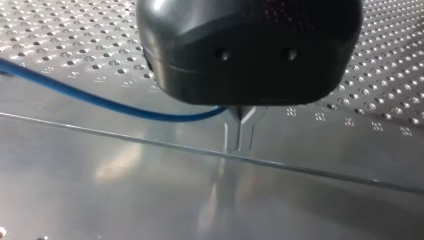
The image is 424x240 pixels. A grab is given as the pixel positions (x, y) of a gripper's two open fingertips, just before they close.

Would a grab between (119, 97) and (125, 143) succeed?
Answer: Yes

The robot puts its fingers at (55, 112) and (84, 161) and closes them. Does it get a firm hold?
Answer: No

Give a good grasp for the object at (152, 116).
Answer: [[124, 94], [143, 145]]

